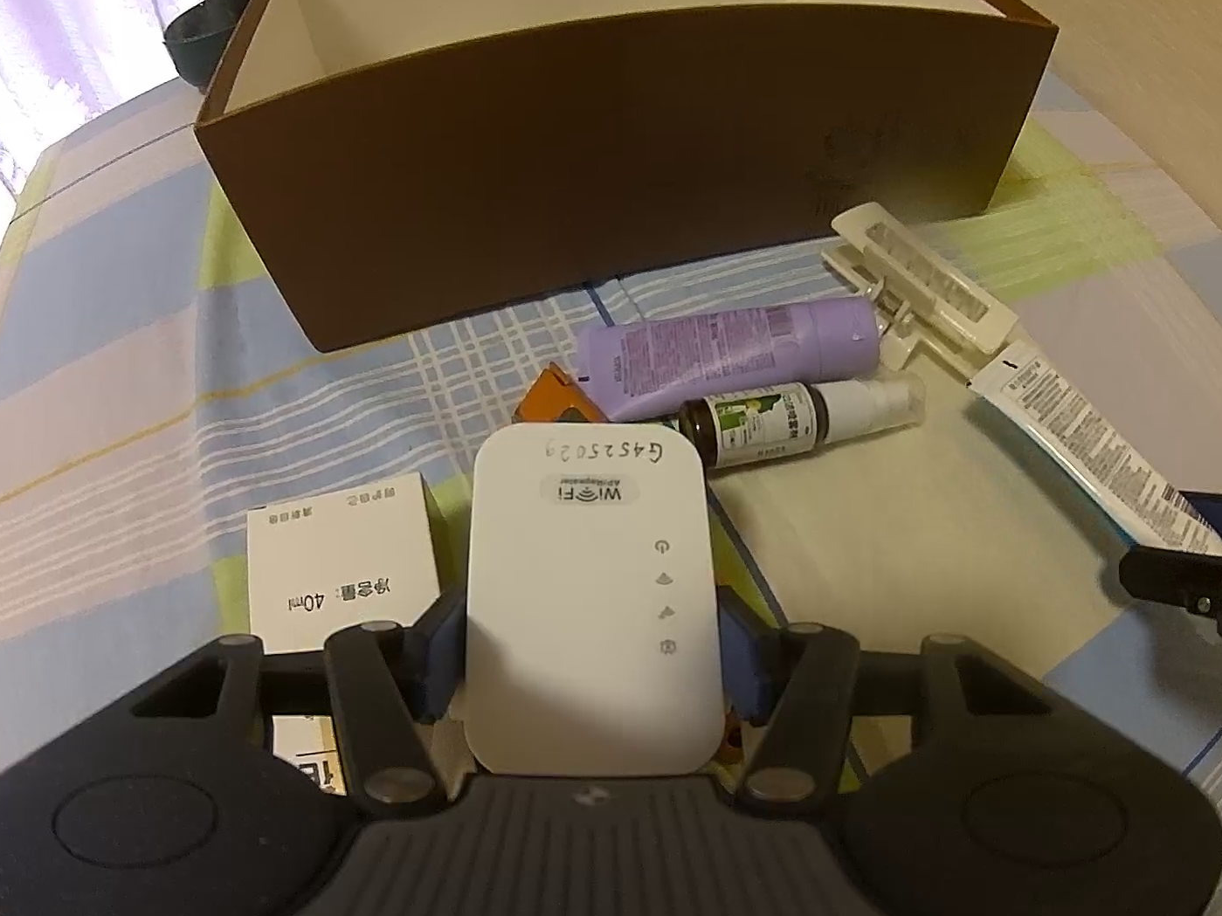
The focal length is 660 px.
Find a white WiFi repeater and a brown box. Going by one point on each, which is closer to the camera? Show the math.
White WiFi repeater: at (591, 588), depth ≈ 13.9 cm
Brown box: at (456, 108), depth ≈ 18.1 cm
Depths: 13.9 < 18.1
Closer: white WiFi repeater
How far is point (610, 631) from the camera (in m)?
0.134
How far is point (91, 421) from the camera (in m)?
0.243
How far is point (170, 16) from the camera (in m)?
0.327
